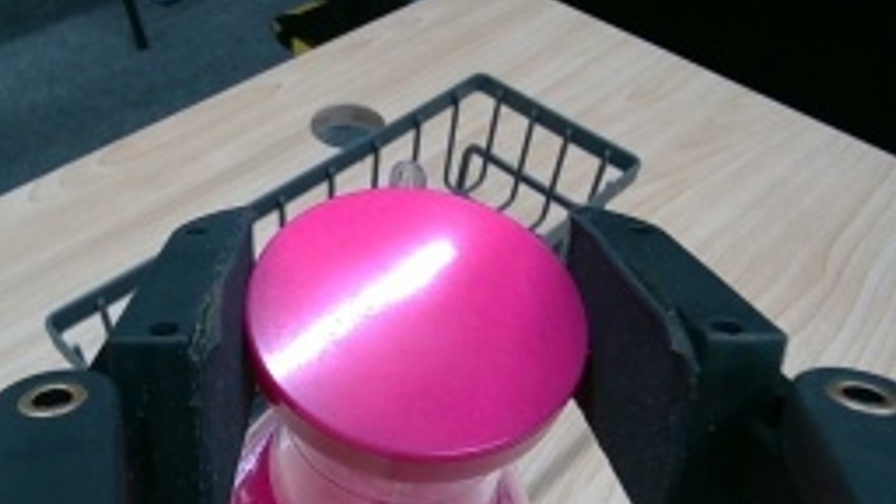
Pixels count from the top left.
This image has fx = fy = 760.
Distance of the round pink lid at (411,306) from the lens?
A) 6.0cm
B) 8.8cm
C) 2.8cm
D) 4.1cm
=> B) 8.8cm
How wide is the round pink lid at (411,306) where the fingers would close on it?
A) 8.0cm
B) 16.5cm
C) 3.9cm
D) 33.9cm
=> C) 3.9cm
